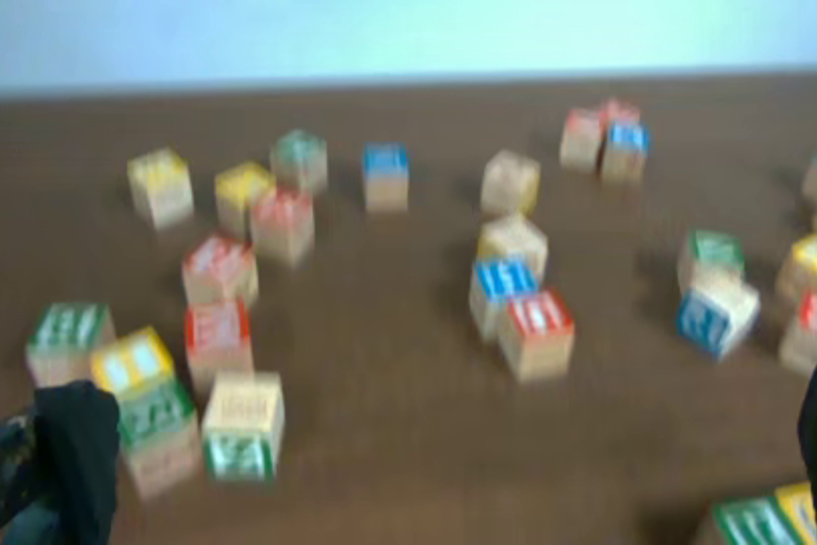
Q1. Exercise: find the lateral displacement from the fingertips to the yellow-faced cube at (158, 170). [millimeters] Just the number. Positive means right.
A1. -188

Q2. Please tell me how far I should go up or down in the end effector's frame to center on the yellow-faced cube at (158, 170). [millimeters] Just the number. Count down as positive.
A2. 114

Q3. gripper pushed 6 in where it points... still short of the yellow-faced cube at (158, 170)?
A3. yes

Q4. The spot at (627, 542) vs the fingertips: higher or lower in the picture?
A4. lower

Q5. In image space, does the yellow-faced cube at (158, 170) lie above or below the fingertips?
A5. above

